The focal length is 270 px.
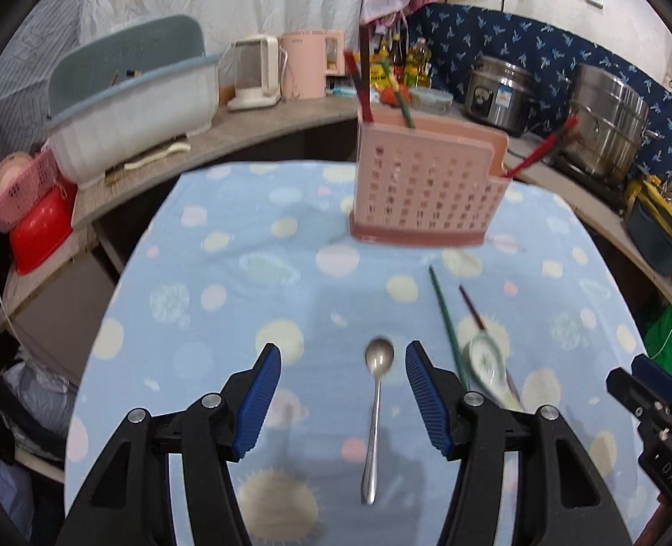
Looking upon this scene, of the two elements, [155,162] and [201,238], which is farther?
[155,162]

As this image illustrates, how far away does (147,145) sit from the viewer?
41.5 cm

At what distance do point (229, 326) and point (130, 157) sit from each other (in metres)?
0.46

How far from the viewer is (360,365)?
0.742 ft

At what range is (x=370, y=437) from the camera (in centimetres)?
18.3

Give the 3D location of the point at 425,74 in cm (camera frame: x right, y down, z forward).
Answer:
(35.2, -79.9, 83.9)

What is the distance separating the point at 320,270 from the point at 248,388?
0.22m

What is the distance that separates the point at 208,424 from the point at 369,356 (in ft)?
0.58

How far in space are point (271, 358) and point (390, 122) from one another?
275 millimetres

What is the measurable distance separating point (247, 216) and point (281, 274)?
0.389 feet

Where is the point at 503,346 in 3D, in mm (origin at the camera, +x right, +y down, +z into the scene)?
(169, 74, 232)

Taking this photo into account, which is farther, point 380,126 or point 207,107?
point 207,107

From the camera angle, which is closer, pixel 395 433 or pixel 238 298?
pixel 395 433

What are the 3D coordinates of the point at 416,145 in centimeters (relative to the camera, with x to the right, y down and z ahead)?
(7.5, -12.0, 23.0)

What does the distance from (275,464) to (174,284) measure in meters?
0.22

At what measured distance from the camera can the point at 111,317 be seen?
0.766 feet

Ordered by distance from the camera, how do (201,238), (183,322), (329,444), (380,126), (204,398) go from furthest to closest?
(201,238) > (183,322) > (380,126) > (329,444) > (204,398)

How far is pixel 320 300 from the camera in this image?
0.890 feet

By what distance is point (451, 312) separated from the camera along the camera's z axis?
0.26 m

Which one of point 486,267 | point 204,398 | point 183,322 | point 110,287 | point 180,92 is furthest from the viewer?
point 110,287

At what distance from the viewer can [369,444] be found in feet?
0.59

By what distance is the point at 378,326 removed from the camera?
25.3 centimetres

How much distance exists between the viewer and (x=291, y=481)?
0.16 metres
